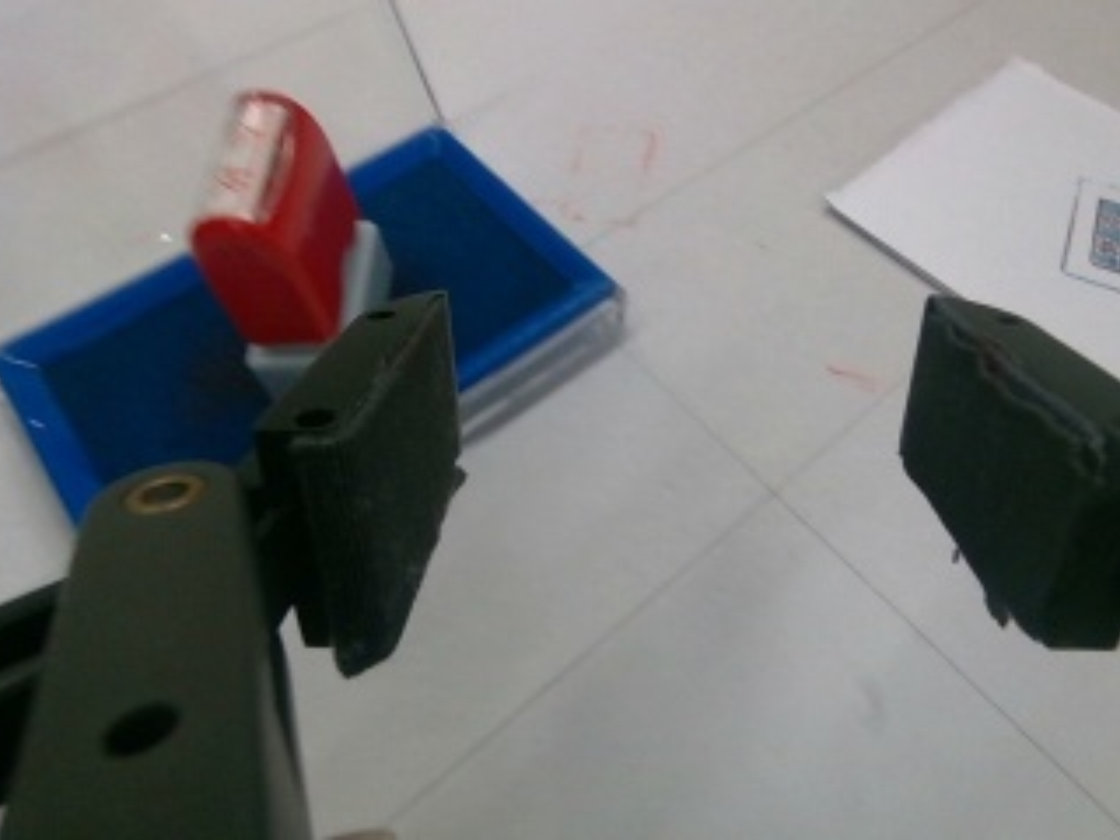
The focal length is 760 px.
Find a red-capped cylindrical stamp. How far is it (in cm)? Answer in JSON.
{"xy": [274, 225], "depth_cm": 14.7}
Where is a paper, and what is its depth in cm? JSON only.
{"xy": [1051, 211], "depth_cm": 23.0}
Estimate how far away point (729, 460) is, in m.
0.190
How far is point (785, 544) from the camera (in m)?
0.178
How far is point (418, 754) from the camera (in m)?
0.154
